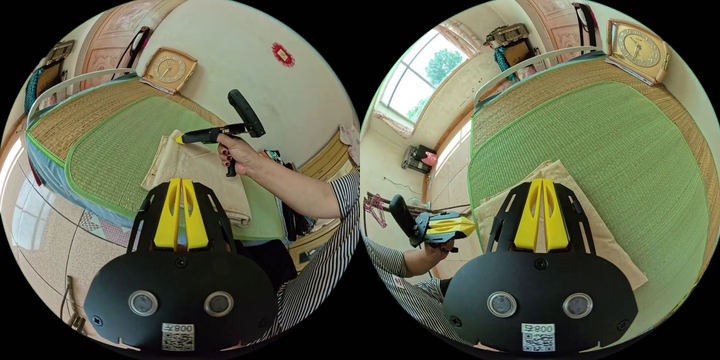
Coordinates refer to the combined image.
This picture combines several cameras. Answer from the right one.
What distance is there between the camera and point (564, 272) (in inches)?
1.60

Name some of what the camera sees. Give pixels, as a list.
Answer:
- window (416, 79)
- pants (603, 232)

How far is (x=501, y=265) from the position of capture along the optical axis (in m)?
0.042
